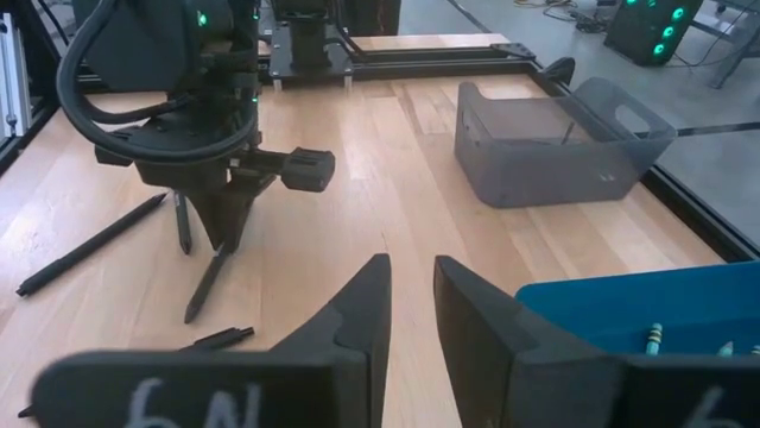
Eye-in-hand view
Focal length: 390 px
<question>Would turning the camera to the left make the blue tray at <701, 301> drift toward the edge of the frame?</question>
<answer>yes</answer>
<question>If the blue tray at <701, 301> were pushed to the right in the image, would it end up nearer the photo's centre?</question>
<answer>no</answer>
